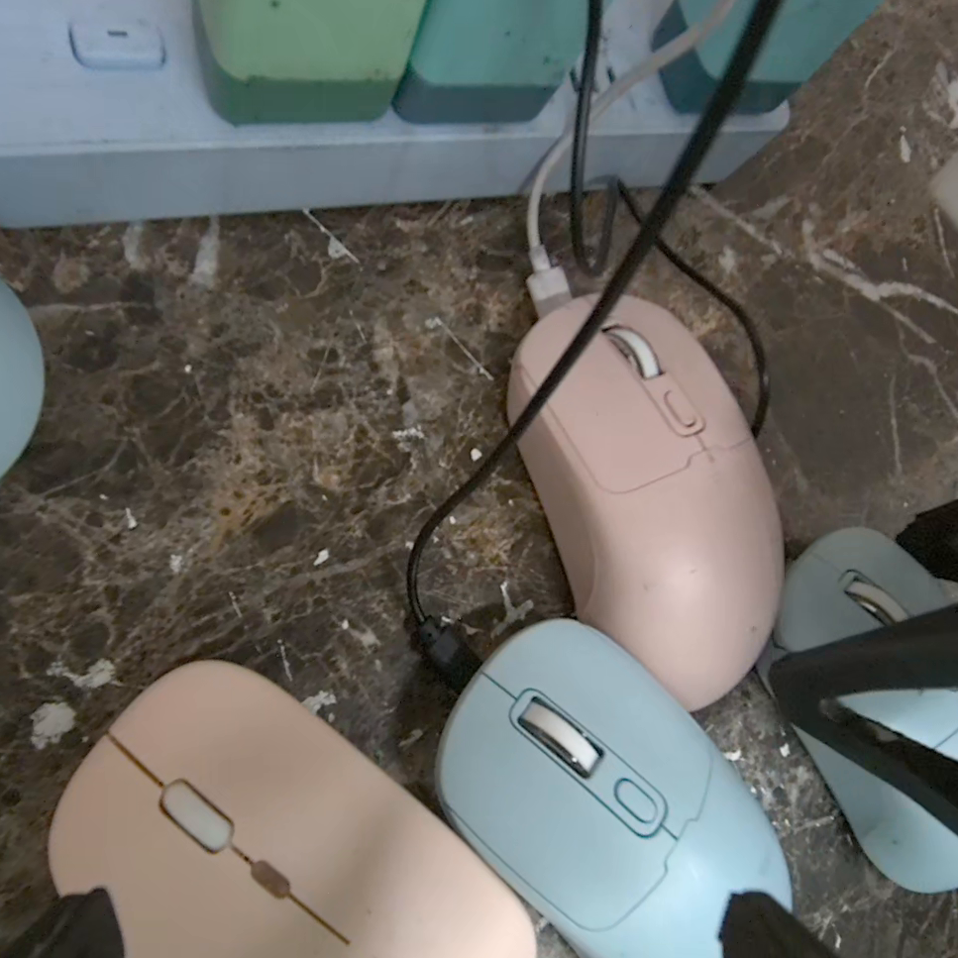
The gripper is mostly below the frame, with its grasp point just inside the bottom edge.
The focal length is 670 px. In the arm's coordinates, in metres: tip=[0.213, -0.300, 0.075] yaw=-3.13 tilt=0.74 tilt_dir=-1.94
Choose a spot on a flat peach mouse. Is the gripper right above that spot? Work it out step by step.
Flat peach mouse: at (292, 887)
Where the gripper would land: (346, 865)
Gap right in the picture ~ -0.010 m
Gap up in the picture ~ -0.003 m
Picture right, in the arm's axes = (cos(yaw), sin(yaw)) = (cos(-3.13), sin(-3.13)) = (-1.000, -0.012)
Picture up, in the arm's axes = (-sin(yaw), cos(yaw)) = (0.012, -1.000)
Move = gap right * picture right + gap up * picture up = -0.010 * (-1.000, -0.012) + (-0.003) * (0.012, -1.000) = (0.010, 0.003) m
Target = tip + move = (0.213, -0.300) + (0.010, 0.003) = (0.223, -0.297) m
Distance to move = sqrt(0.010**2 + 0.003**2) = 0.010 m
Lined up (within 0.02 m)? 0.010 < 0.02, so yes
